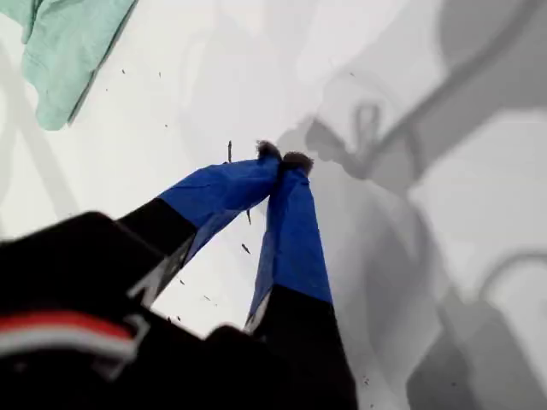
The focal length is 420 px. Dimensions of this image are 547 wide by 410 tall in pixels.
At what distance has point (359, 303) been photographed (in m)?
0.155

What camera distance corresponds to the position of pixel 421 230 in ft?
0.437

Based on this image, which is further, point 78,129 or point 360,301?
point 78,129

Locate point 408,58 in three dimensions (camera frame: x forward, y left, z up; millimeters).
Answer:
(124, -40, 43)

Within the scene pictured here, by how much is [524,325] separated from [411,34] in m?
0.090

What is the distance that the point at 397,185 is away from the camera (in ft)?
0.442

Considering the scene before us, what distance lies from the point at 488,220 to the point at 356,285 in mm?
52

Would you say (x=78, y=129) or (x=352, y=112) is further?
(x=78, y=129)

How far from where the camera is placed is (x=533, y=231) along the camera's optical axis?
0.374 feet

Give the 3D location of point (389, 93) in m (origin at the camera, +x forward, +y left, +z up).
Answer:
(0.129, -0.036, 0.034)

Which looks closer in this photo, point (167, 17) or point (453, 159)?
point (453, 159)

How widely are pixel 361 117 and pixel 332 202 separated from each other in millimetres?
32

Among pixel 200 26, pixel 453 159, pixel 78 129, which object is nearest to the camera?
pixel 453 159

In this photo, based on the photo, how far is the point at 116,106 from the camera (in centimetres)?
22.4

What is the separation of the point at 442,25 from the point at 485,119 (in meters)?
0.028

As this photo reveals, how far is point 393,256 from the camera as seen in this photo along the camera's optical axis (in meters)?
0.142

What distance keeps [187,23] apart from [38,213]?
0.230 m

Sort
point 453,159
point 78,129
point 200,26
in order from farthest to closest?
point 78,129 → point 200,26 → point 453,159

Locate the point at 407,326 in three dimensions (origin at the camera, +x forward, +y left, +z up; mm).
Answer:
(145, -47, -42)

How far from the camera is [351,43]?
0.133 meters

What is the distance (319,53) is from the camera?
141 mm

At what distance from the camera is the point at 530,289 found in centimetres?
11.8

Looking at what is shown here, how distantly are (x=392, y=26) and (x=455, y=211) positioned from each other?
0.190ft
